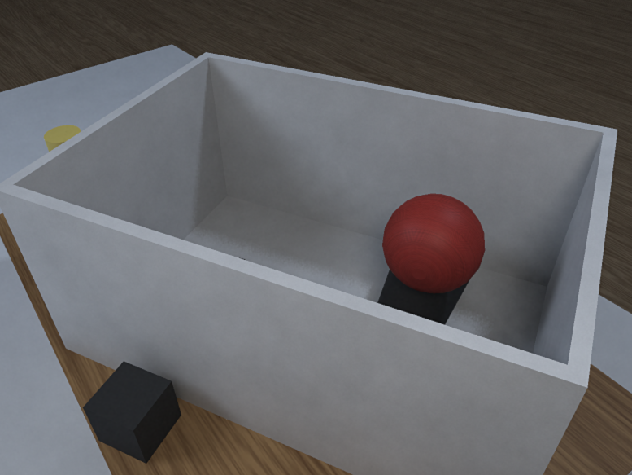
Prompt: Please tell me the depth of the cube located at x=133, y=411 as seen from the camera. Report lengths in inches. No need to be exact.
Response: Approx. 15 in.

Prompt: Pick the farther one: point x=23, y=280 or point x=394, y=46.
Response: Point x=394, y=46.

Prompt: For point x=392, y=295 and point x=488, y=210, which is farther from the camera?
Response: Point x=488, y=210.

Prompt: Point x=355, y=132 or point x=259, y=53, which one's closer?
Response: Point x=355, y=132.

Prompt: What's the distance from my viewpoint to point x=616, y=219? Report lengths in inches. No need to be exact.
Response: Approx. 67 in.

